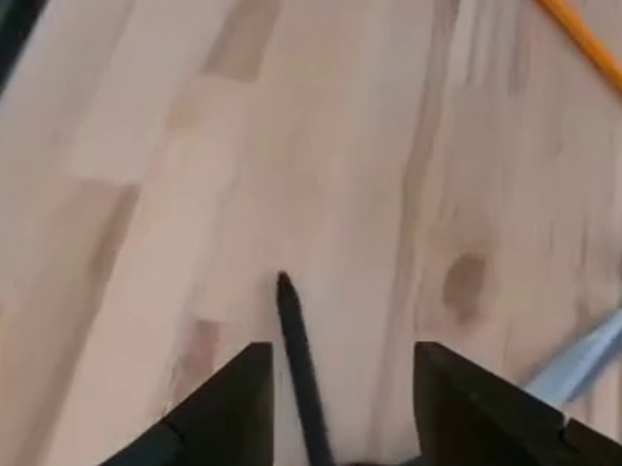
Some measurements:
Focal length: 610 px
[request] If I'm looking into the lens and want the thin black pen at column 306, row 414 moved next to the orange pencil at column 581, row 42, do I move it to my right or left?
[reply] left
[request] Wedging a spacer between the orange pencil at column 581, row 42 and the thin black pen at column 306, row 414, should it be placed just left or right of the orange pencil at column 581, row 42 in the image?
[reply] left
